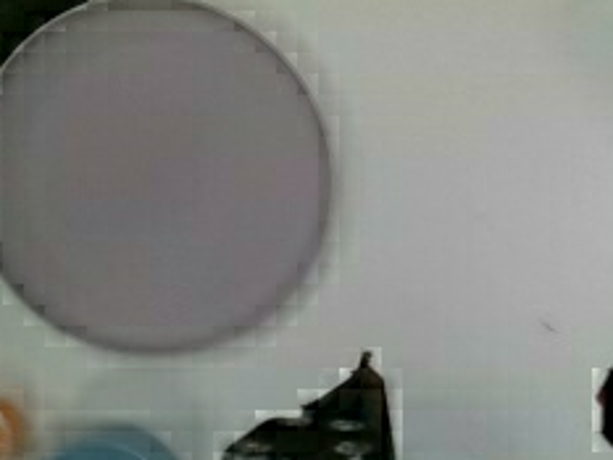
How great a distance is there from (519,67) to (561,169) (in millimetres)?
80

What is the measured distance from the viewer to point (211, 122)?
1.873ft

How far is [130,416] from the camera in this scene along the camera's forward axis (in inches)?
22.23

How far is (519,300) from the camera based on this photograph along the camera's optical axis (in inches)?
22.43

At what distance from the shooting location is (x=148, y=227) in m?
0.568

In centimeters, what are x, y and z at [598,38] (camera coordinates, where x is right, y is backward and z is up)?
(21.0, -58.1, 13.8)

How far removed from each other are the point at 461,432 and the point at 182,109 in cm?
29.9

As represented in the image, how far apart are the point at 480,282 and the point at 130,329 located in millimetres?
247

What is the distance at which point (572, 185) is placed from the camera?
0.575 meters

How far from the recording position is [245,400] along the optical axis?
1.854 feet

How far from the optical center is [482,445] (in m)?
0.564

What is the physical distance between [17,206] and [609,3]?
440mm

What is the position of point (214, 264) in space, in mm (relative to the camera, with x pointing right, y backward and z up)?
(-64, -567, -24)

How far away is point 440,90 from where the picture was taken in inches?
22.88

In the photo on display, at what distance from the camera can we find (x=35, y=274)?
565mm

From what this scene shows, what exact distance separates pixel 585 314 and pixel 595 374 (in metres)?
0.043

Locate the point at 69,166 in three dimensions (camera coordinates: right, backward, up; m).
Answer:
(-0.162, -0.565, 0.043)

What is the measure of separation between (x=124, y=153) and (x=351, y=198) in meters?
0.159
